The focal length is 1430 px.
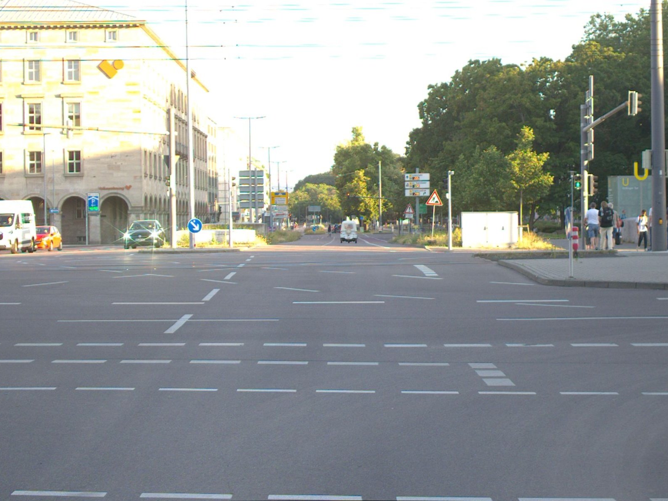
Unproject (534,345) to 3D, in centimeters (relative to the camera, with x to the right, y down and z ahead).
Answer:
(231, 109, 1647)

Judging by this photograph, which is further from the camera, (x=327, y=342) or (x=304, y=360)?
(x=327, y=342)

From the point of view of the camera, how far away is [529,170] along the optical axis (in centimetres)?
7232

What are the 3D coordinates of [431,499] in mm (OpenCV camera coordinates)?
(543, 1379, 7975)

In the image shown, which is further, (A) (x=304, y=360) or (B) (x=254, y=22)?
(B) (x=254, y=22)

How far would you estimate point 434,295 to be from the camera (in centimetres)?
2444

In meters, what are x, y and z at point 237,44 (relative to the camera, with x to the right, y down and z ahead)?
(-2.43, -5.16, 35.99)

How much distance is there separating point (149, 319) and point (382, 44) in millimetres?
17641

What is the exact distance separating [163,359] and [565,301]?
9.56 m

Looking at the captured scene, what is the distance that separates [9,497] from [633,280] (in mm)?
19374

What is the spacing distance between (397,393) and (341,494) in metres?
4.25

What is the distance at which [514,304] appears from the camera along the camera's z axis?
22286mm

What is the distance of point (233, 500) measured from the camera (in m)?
7.85

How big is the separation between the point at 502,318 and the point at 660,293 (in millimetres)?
4983

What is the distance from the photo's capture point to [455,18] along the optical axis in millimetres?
38945

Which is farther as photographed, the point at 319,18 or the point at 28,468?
the point at 319,18

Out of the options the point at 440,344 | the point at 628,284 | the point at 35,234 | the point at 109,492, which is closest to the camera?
the point at 109,492

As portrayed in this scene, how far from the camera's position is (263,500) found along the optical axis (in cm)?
784

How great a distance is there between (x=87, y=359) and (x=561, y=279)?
1334 cm

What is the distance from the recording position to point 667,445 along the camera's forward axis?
32.5ft

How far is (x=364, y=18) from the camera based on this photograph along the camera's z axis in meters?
39.1

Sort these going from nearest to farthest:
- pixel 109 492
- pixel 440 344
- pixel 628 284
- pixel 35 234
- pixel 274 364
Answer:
pixel 109 492
pixel 274 364
pixel 440 344
pixel 628 284
pixel 35 234

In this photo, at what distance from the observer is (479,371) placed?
14.0m
